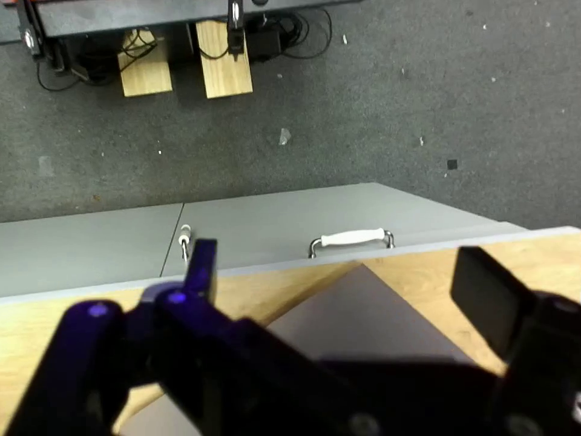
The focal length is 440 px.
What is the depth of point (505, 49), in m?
1.570
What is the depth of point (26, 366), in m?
0.672
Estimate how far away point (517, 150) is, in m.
1.624
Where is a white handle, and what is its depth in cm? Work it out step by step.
Pixel: (353, 237)
Endpoints: (308, 247), (393, 236)
Size in pixels = sqrt((393 - 308)**2 + (247 - 236)**2) = 86 px
Real size ~ 13.2 cm
Depth = focal length * real size / size in pixels = 440 * 13.2 / 86 = 67.5 cm
